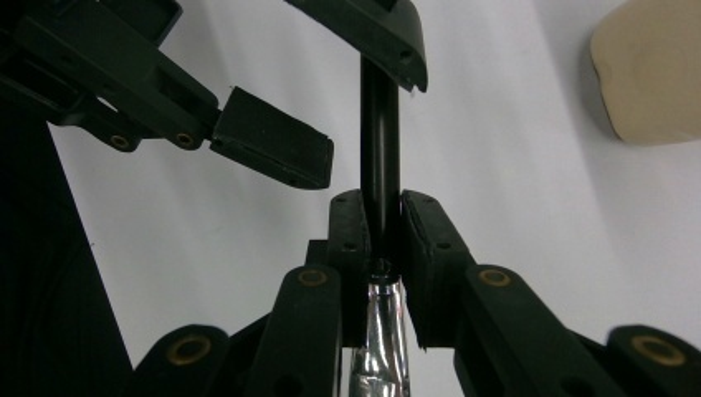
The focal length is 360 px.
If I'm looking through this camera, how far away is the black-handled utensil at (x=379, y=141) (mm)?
86 mm.
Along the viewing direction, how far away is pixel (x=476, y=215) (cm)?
21.7 cm.
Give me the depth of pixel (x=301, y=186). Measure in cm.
12.6 cm.
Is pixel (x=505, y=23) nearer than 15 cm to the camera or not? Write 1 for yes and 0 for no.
0
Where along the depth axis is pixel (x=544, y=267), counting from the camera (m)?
0.220 m.
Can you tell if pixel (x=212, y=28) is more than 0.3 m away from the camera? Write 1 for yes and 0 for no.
0
